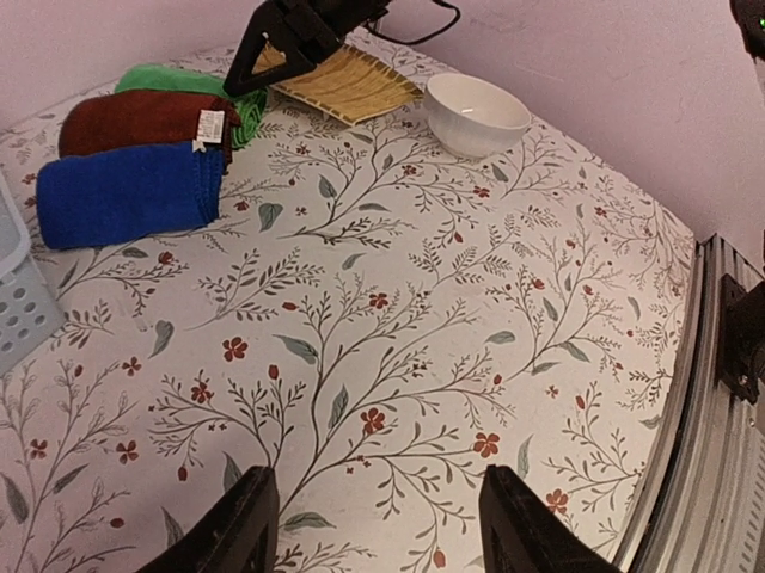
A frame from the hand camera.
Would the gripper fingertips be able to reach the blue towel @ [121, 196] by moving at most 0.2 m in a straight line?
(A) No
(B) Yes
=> (A)
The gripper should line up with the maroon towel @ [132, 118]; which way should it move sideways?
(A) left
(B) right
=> (A)
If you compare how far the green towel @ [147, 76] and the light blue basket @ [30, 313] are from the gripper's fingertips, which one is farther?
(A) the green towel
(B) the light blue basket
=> (A)
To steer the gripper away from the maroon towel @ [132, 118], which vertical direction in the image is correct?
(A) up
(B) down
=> (B)
